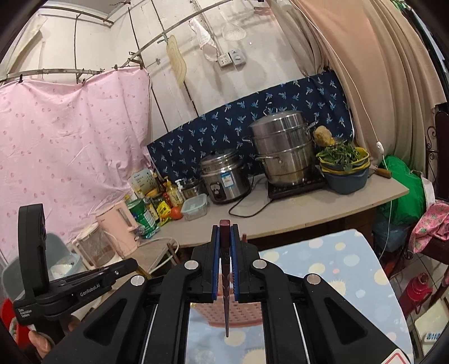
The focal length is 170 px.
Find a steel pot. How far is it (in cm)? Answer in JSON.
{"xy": [223, 173], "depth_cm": 88.7}
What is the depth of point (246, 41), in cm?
89.4
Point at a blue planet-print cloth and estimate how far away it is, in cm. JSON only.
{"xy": [343, 258], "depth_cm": 37.3}
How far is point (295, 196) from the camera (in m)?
0.757
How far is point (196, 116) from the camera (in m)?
1.190
